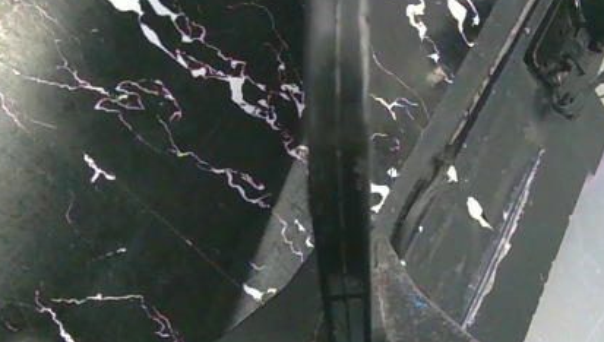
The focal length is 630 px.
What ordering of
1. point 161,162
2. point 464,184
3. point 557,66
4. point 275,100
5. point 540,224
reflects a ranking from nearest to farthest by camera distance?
point 161,162
point 275,100
point 464,184
point 540,224
point 557,66

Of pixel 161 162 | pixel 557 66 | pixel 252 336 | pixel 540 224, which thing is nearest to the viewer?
pixel 252 336

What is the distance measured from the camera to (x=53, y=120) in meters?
0.274

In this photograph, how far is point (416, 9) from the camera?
16.01 inches

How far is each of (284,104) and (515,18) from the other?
229 millimetres

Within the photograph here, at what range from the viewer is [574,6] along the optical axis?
0.493m

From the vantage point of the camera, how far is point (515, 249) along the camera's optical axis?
42.7cm

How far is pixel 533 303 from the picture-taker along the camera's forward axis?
1.409 feet

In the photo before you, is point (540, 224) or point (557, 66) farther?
point (557, 66)

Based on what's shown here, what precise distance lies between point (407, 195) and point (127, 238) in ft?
0.571

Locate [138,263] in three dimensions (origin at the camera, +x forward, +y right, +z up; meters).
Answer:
(0.284, -0.071, -0.041)

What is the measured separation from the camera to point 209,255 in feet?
0.995

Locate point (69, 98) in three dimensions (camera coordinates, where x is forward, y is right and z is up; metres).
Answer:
(0.278, -0.098, 0.031)

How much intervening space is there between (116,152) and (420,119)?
0.192 metres

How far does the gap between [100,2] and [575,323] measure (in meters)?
0.388

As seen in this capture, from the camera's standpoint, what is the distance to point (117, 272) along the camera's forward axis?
278 mm

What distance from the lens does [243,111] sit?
32.5cm

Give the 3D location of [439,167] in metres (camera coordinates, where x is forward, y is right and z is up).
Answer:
(0.404, 0.090, 0.002)

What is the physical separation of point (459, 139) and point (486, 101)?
0.134 feet

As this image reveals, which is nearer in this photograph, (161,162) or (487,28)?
(161,162)

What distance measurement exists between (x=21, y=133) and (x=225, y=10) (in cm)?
11.7

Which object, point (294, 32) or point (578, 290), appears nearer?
point (294, 32)

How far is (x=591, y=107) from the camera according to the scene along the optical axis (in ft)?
1.668
